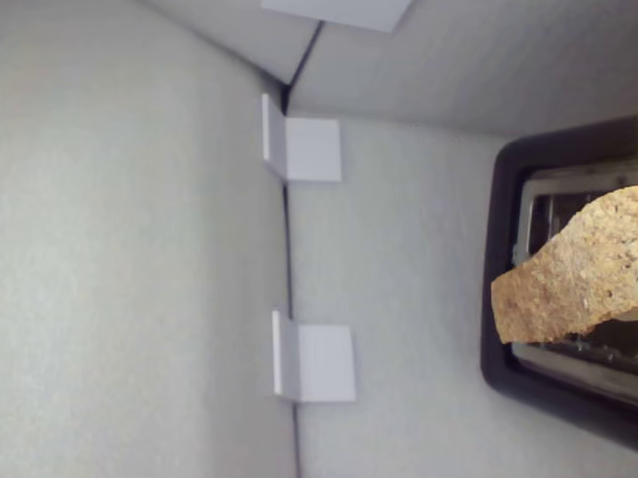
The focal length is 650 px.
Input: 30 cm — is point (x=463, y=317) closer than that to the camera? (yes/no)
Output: No.
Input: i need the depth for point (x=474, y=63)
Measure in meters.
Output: Roughly 0.702 m.
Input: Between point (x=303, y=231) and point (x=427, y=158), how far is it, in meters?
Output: Roughly 0.185 m.
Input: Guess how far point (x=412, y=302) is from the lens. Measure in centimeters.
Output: Roughly 71.2 cm.
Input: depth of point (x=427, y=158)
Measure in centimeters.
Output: Roughly 78.8 cm.
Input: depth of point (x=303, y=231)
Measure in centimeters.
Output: Roughly 71.4 cm.
